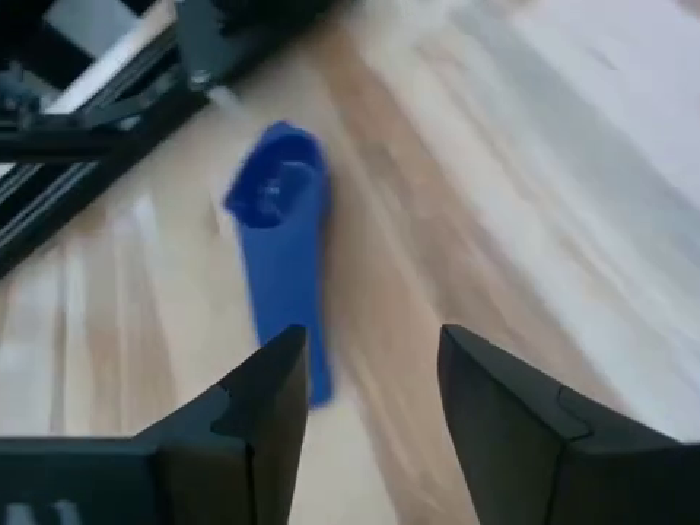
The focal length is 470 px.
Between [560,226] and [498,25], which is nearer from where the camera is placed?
[560,226]

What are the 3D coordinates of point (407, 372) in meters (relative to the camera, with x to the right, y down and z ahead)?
(0.021, 0.040, 0.171)

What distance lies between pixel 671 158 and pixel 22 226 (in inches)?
15.85

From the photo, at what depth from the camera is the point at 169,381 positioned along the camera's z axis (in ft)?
0.76

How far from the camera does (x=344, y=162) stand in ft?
0.74

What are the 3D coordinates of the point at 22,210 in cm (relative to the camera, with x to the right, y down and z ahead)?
(-25.5, -4.0, 35.7)

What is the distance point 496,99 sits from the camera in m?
0.19

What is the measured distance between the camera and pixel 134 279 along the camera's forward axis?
0.28 metres

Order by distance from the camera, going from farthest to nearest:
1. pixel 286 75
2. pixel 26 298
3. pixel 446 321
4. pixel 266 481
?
pixel 26 298
pixel 286 75
pixel 446 321
pixel 266 481

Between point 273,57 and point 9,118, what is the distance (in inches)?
6.75

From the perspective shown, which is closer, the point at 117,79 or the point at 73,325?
the point at 73,325

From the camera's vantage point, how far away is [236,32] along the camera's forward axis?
27.9 centimetres

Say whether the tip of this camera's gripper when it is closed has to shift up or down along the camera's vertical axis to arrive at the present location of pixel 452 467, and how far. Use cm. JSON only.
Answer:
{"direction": "down", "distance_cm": 4.7}

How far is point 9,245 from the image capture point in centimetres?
35.5

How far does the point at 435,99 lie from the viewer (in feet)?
0.69

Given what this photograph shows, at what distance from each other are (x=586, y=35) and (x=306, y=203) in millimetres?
127

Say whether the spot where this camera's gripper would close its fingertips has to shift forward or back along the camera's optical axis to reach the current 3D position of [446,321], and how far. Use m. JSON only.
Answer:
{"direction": "forward", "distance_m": 0.062}

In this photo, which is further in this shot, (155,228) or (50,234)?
(50,234)

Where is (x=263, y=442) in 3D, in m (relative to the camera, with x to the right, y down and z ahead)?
(-0.011, 0.024, 0.061)

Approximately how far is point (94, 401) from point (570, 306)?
245 mm

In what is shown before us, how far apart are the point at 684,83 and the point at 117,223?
30.7cm

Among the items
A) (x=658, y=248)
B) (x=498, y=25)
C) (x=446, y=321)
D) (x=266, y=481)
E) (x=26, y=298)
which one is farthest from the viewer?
(x=26, y=298)

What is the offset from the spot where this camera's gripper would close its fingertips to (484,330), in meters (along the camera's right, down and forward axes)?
(0.039, 0.004, 0.054)

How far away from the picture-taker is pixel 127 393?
9.60 inches

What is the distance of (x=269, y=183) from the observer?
0.737 feet

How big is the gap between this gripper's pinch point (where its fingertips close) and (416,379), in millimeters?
66

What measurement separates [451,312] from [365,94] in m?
0.12
